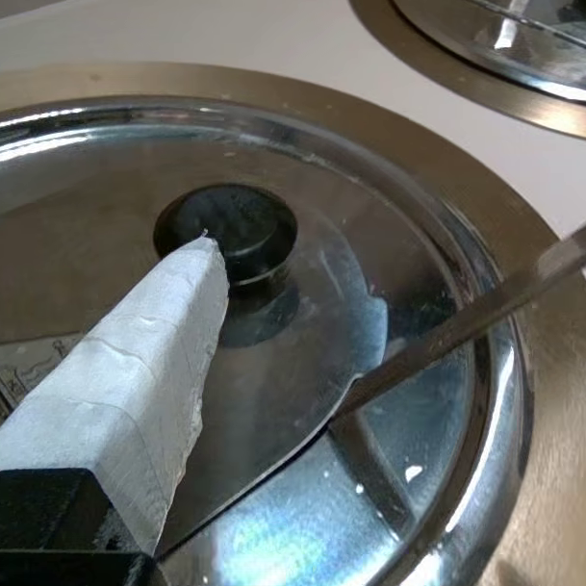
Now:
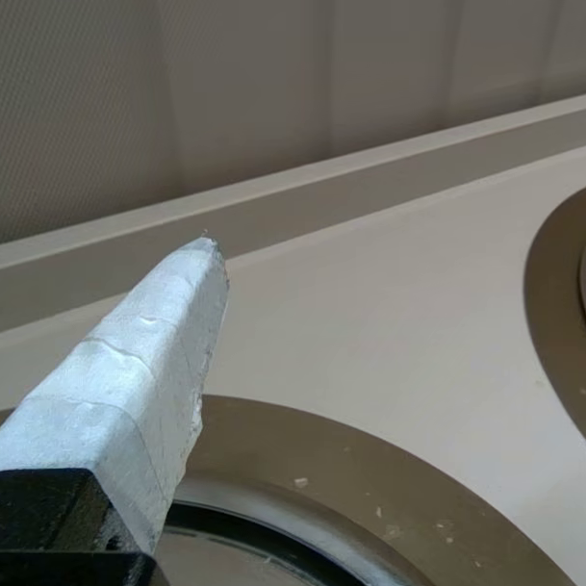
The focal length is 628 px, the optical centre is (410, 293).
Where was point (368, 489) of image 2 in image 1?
[277, 89]
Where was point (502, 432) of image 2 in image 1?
[357, 66]
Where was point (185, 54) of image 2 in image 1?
out of view
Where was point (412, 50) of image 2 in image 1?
out of view
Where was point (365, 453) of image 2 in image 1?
[268, 74]
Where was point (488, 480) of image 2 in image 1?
[354, 87]
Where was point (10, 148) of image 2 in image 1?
out of view
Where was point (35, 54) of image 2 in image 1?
out of view
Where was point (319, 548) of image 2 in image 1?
[257, 114]
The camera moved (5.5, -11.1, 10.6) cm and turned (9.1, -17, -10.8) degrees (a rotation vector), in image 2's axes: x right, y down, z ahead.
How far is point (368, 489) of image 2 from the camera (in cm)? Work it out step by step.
Same point in image 1: (277, 89)
Lens distortion: small
Corrected for the turn = (277, 89) rotated by (-9.1, 17, 10.8) degrees = (496, 193)
Disparity in y = 193 − 489 = -296 px
Pixels from centre = 193 − 293 = -100 px
Depth = (focal length × move down − pixels from centre × move ahead) / disparity = (628 × (-11.1) − (-100) × 10.6) / (-296) = (-6970.8 − (-1060)) / (-296) = -5910.8 / (-296) = 20.0 cm
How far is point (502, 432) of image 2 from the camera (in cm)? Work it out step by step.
Same point in image 1: (357, 66)
Lens distortion: small
Corrected for the turn = (357, 66) rotated by (-9.1, 17, 10.8) degrees = (577, 181)
Disparity in y = 181 − 432 = -251 px
Pixels from centre = 181 − 293 = -112 px
Depth = (focal length × move down − pixels from centre × move ahead) / disparity = (628 × (-11.1) − (-112) × 10.6) / (-251) = (-6970.8 − (-1187.2)) / (-251) = -5783.6 / (-251) = 23.0 cm
